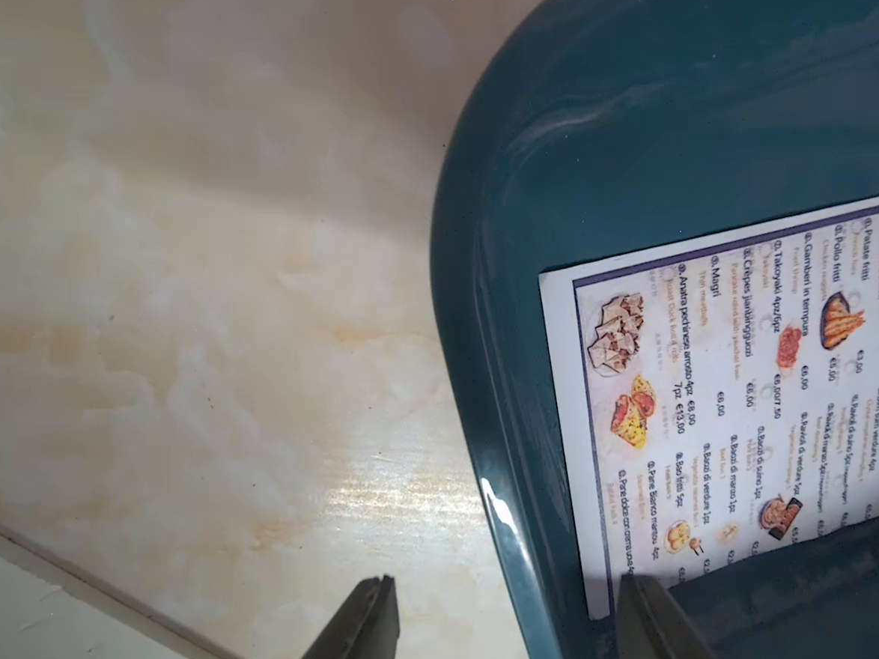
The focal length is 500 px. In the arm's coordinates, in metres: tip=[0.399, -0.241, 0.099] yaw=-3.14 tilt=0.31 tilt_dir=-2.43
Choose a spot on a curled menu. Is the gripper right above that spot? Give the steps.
Curled menu: pixel (778, 364)
Going straight down, the gripper lands at: (442, 416)
Gap right in the picture ≈ 0.121 m
Gap up in the picture ≈ 0.013 m
Picture right, in the arm's axes = (cos(yaw), sin(yaw)) = (cos(-3.14), sin(-3.14)) = (-1.000, -0.002)
Picture up, in the arm's axes = (-sin(yaw), cos(yaw)) = (0.002, -1.000)
Move = gap right * picture right + gap up * picture up = 0.121 * (-1.000, -0.002) + 0.013 * (0.002, -1.000) = (-0.121, -0.013) m
Target = tip + move = (0.399, -0.241) + (-0.121, -0.013) = (0.278, -0.254) m
Length of the move = sqrt((-0.121)^2 + (-0.013)^2) = 0.122 m
Lined up (within 0.02 m)? 0.122 >= 0.02, so no
